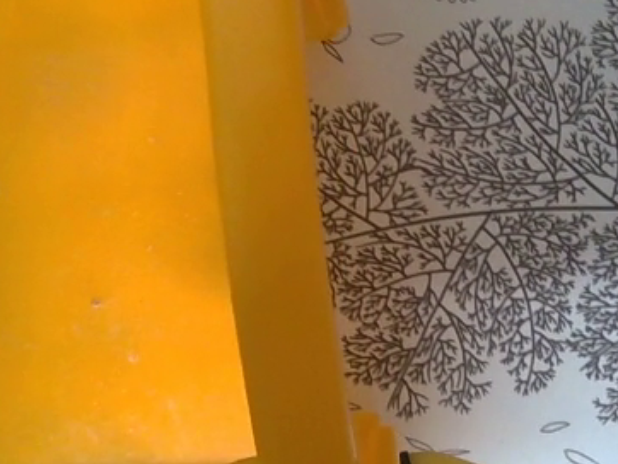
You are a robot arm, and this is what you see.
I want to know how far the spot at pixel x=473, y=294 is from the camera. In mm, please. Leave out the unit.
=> 142
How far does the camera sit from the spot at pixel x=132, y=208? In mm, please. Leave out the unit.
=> 146
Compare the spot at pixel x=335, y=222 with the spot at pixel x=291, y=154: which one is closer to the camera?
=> spot at pixel x=291, y=154
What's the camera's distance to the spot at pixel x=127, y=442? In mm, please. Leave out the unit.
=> 148
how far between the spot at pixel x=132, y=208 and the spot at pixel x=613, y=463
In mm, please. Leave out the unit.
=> 117
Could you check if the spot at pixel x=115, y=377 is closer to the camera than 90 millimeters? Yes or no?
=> No
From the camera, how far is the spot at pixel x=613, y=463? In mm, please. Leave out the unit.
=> 139
